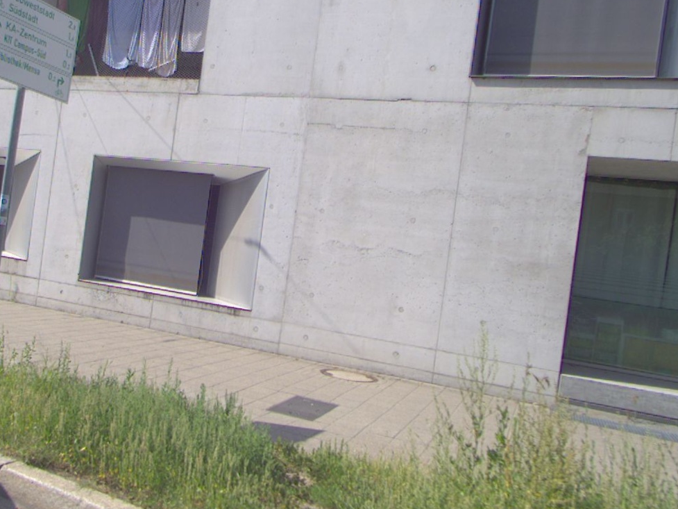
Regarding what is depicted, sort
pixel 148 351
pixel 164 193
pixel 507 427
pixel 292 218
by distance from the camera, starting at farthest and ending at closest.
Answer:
pixel 164 193
pixel 292 218
pixel 148 351
pixel 507 427

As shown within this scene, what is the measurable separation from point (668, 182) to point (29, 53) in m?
8.60

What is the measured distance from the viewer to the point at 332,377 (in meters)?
9.13

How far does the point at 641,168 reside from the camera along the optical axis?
9.40 meters

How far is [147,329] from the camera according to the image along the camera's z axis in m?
10.8

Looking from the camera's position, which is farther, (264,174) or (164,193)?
(164,193)

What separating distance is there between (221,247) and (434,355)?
3.75 metres

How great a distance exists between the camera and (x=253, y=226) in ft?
34.4

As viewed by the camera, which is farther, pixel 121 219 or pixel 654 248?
pixel 121 219

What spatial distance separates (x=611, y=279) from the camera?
415 inches

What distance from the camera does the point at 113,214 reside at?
1142 centimetres

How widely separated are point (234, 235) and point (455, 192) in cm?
344

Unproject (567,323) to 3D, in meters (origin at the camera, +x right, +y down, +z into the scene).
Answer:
(2.79, 0.84, 9.13)

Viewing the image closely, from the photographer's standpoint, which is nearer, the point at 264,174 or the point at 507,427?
the point at 507,427

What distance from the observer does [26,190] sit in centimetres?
1190

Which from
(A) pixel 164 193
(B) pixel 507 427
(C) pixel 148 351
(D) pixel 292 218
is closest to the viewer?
(B) pixel 507 427

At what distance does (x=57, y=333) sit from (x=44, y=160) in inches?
152

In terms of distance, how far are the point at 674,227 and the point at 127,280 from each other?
326 inches

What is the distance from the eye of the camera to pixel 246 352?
33.2 feet

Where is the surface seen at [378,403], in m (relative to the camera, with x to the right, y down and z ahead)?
(0.41, 1.61, 7.86)

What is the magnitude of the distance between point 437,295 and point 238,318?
118 inches

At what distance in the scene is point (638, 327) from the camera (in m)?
10.4

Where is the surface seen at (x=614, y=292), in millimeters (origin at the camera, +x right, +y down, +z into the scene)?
(3837, 528, 10473)
